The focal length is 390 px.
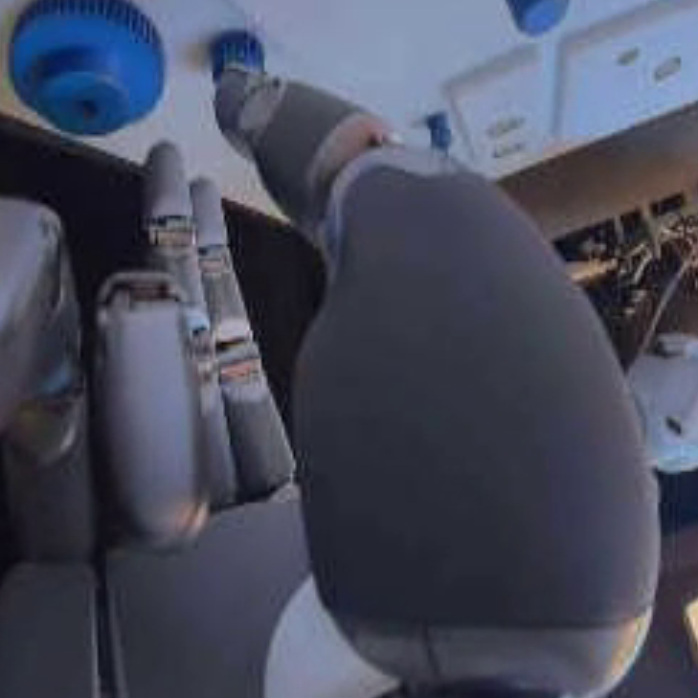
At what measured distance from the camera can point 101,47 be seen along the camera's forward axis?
0.09 m

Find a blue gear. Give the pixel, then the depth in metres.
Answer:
(81, 58), 0.090 metres

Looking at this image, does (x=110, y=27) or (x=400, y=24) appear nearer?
(x=110, y=27)

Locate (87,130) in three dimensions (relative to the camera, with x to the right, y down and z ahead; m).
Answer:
(-0.101, -0.065, 0.117)

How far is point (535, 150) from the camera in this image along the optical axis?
26.9 centimetres

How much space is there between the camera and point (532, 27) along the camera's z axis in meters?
0.08

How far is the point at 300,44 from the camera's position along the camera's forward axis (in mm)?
129

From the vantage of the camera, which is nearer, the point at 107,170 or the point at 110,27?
the point at 110,27

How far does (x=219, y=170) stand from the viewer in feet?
0.69

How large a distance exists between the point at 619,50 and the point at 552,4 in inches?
5.74

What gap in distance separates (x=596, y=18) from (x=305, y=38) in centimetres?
14.9

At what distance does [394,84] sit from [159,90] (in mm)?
113

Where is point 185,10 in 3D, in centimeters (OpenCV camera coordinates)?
(-5.5, -9.2, 10.3)

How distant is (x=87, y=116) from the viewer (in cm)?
11.0

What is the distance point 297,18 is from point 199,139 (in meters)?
0.09

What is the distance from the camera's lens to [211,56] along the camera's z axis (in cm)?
12.7

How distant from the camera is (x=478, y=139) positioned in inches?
9.14

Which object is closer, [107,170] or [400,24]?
[400,24]
